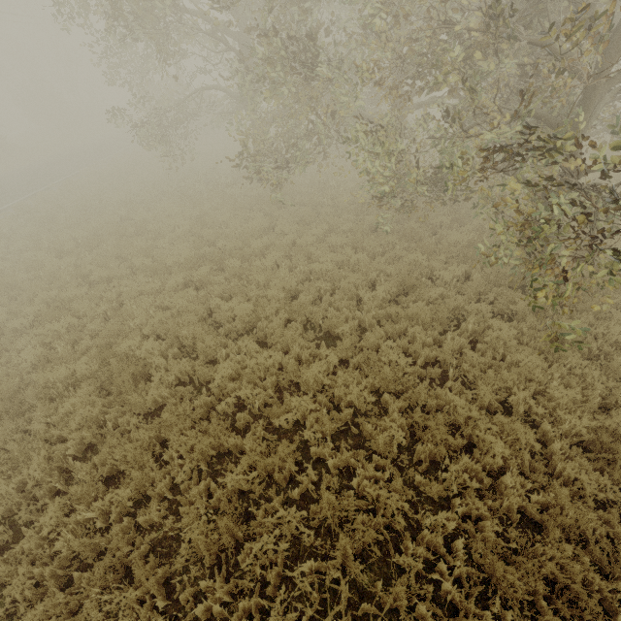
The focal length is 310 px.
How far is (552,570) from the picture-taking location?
3635 mm

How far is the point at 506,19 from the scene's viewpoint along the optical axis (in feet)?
15.7

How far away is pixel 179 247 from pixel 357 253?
247 inches

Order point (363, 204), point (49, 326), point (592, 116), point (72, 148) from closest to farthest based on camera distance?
point (592, 116), point (49, 326), point (363, 204), point (72, 148)

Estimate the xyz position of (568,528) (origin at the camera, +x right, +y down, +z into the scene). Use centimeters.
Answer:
(320, 271, 386)

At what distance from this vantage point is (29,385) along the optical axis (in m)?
6.83

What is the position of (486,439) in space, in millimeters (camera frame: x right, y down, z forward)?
(2745, 2004, 4840)

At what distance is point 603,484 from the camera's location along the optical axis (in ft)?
14.0

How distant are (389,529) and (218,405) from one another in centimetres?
375

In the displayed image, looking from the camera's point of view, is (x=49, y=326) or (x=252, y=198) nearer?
(x=49, y=326)

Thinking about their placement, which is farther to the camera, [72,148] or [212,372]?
[72,148]

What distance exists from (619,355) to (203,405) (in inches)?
320

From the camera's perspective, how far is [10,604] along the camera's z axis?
4.20 m

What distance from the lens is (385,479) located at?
15.3 ft

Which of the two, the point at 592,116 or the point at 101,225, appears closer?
the point at 592,116

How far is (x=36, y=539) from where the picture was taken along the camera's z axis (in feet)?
14.9

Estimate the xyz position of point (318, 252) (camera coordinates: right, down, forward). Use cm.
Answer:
(26, -185, 995)

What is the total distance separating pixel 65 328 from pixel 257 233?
643 centimetres

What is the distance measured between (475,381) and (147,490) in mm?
6026

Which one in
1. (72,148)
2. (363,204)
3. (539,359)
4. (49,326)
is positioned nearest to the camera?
(539,359)

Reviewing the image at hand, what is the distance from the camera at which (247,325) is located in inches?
304

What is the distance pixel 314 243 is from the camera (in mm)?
10508

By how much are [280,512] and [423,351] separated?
411cm
